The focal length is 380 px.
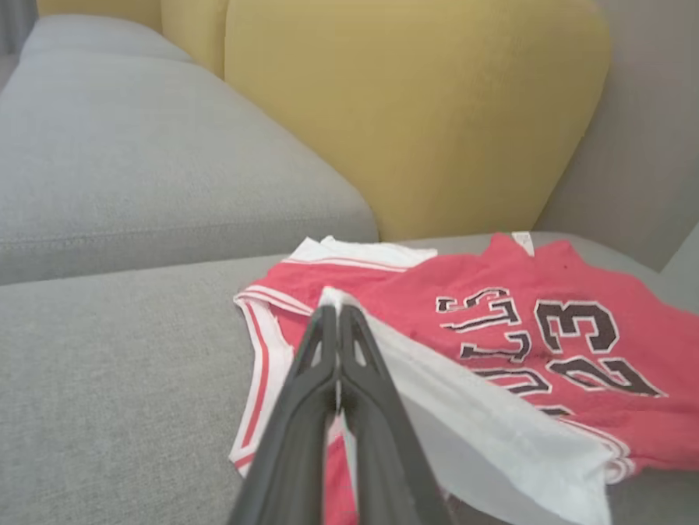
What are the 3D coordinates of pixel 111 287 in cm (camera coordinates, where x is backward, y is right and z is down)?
(-28.0, -18.1, 1.9)

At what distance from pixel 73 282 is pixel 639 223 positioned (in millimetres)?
775

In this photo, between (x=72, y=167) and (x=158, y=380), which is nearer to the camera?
(x=158, y=380)

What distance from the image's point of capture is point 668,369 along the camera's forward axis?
0.989 feet

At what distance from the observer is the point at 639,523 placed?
19.3 cm

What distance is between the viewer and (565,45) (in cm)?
52.1

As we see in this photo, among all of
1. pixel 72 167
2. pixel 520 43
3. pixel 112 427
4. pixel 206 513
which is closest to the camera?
pixel 206 513

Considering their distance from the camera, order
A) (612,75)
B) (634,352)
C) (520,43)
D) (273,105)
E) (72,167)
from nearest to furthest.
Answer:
(634,352) < (72,167) < (520,43) < (612,75) < (273,105)

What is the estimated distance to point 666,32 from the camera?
0.572m

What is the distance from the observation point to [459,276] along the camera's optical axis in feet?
1.108

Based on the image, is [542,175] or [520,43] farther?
[542,175]

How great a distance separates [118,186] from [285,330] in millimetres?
330

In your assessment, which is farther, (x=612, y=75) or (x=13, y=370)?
(x=612, y=75)

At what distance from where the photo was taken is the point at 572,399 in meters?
0.246

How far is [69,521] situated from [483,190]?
59.5 centimetres

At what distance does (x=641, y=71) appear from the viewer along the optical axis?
0.604m

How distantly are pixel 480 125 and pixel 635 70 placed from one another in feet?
1.007

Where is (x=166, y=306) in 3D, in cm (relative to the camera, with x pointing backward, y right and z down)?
(-26.7, -13.2, 3.2)

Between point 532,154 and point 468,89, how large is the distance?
16.4 centimetres

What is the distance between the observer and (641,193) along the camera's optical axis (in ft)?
2.046

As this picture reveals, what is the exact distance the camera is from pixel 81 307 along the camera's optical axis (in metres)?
0.252

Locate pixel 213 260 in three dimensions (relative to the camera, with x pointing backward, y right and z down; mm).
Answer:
(-457, -165, -3)

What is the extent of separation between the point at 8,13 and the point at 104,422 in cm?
352.6
